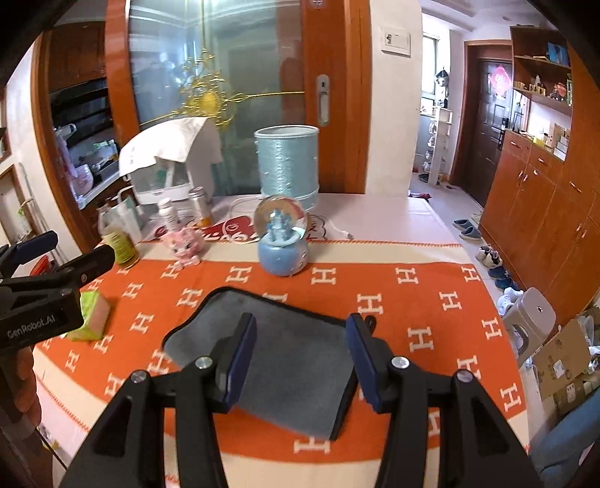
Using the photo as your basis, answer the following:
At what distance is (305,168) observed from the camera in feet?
1.45

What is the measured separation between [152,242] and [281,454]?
0.62 meters

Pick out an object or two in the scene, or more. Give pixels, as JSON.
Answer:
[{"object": "green-pink sponge", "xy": [92, 315]}]

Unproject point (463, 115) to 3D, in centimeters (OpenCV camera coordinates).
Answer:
(204.8, -180.3, 191.5)

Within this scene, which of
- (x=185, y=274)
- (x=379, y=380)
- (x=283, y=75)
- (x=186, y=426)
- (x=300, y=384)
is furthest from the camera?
(x=283, y=75)

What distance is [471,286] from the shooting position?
15.75 inches

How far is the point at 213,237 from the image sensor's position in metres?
0.57

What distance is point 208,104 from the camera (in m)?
0.56

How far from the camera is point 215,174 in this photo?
74.0 cm

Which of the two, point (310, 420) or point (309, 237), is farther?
point (309, 237)

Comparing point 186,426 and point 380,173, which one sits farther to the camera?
point 380,173

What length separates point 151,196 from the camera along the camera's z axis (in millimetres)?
584

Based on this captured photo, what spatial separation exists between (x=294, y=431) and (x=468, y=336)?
333mm

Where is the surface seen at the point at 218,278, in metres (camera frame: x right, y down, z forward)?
(-0.173, 0.043, 0.456)

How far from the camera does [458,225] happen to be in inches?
71.29

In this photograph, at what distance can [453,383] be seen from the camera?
64mm

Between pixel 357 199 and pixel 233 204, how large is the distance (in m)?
0.39

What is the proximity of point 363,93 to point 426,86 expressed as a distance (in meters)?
3.23
